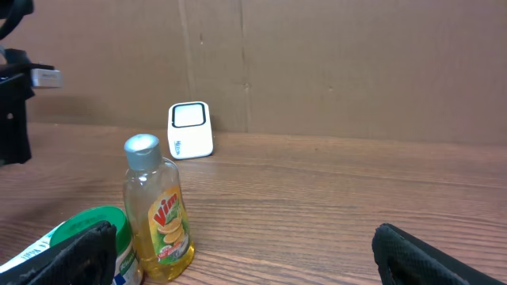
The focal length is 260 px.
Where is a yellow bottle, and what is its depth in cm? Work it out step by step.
Pixel: (155, 210)
Endpoints: (126, 213), (182, 201)
Size in pixels = √((182 - 126)² + (213 - 201)²) = 57 px
Real size ≈ 5.5 cm
Depth = focal length × real size / size in pixels = 260 × 5.5 / 57 = 25.1 cm
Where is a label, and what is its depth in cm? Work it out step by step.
Pixel: (168, 220)
Endpoints: (149, 229), (188, 222)
Size in pixels = √((188 - 149)² + (229 - 222)²) = 40 px
Real size ≈ 4.4 cm
Depth = focal length × real size / size in pixels = 260 × 4.4 / 40 = 28.6 cm
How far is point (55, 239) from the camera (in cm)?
23.4
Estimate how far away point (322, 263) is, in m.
0.299
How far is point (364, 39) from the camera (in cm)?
51.0
